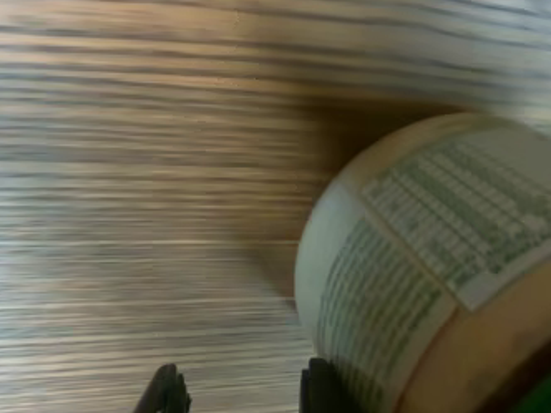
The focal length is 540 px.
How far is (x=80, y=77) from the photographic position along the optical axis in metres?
0.09

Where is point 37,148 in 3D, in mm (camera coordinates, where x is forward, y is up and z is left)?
(96, 10, 43)

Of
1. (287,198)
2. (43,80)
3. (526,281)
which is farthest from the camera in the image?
(287,198)

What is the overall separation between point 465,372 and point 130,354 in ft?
0.27

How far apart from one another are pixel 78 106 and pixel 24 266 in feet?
0.11

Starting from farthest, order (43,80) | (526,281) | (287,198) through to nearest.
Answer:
(287,198), (43,80), (526,281)

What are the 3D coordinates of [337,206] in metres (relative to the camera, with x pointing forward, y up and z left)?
(0.102, 0.000, -0.012)

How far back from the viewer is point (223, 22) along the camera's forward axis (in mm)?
94

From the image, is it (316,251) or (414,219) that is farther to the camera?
(316,251)

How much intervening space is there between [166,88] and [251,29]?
1.9cm

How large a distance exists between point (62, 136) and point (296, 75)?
0.04 meters

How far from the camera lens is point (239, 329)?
0.12 meters

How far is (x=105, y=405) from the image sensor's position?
126 millimetres

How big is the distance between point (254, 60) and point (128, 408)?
8.6 cm

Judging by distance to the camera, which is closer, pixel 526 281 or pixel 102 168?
pixel 526 281

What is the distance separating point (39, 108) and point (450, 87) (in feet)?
0.26

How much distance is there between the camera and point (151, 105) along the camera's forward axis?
0.320 feet

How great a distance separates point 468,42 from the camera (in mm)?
108

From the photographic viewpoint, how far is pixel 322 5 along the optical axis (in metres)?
0.10

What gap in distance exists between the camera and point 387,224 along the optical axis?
0.09m

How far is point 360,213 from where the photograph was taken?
0.10m

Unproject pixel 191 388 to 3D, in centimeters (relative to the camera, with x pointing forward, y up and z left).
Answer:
(12.9, -4.4, 2.0)

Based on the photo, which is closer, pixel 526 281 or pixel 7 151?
pixel 526 281
